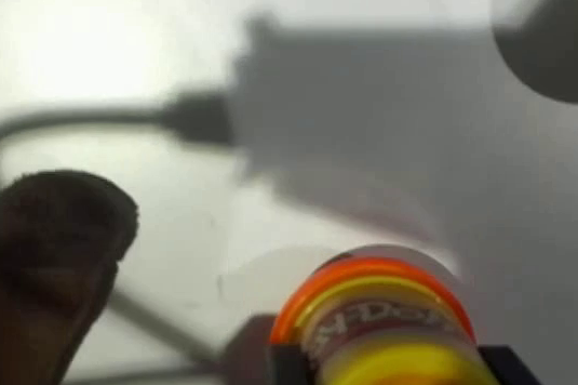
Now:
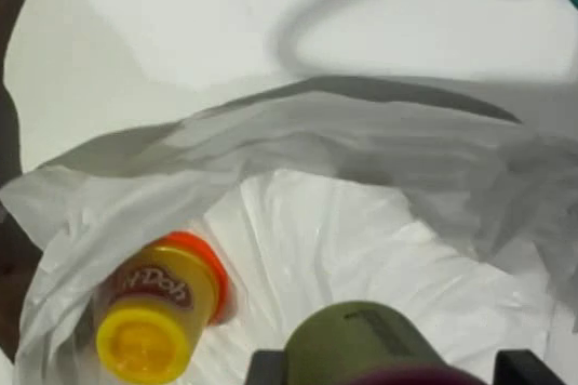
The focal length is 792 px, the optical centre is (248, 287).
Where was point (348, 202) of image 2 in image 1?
out of view
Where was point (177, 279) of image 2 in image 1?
out of view
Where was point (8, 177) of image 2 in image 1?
out of view
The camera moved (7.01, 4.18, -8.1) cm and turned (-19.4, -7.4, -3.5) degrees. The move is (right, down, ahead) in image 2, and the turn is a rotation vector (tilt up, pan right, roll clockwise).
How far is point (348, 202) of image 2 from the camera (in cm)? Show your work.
Match in image 1: out of view, so can't triangulate
Estimated depth ≈ 32.2 cm
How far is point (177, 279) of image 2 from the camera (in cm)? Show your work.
Match in image 1: out of view, so can't triangulate
Estimated depth ≈ 32.3 cm
